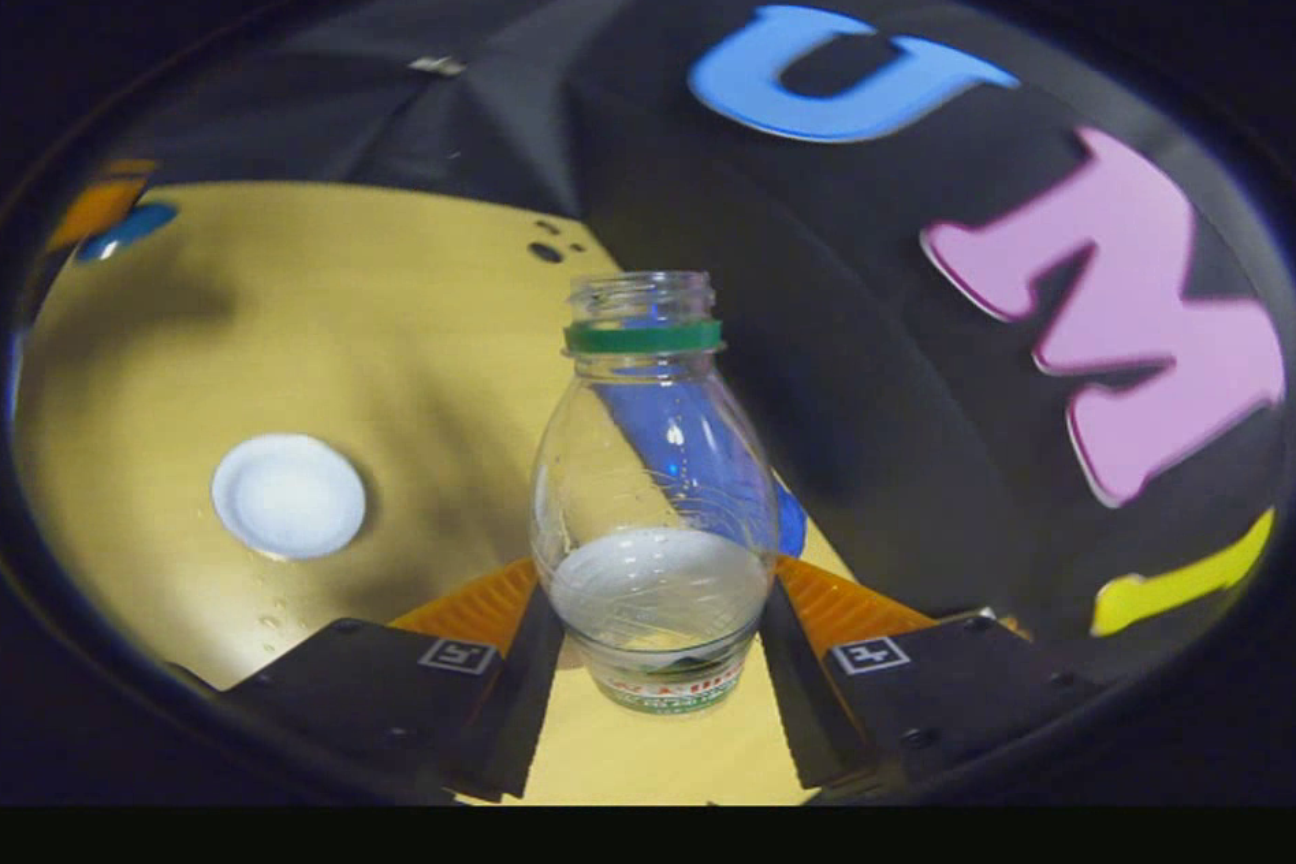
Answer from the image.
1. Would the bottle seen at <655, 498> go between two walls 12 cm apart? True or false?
True
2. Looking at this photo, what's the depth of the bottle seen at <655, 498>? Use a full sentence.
The range from the camera to the bottle seen at <655, 498> is 9.1 cm.
